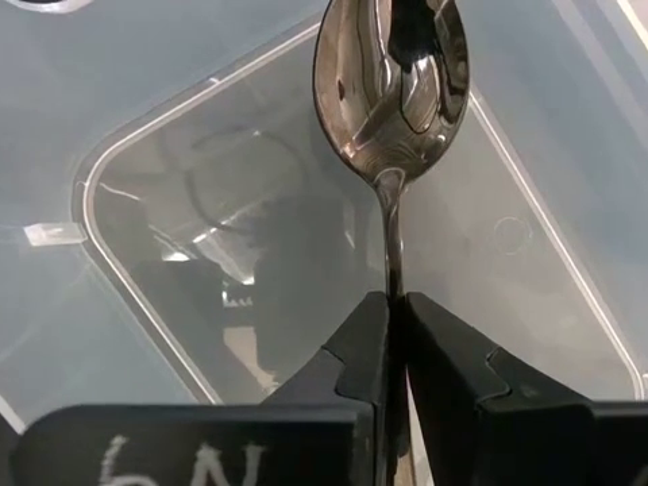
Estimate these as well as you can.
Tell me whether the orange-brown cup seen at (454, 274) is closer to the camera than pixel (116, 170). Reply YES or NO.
No orange-brown cup in this image.
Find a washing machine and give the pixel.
Not in this picture.
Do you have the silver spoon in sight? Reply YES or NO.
YES.
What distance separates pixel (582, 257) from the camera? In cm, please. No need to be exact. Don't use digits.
Fourteen centimetres.
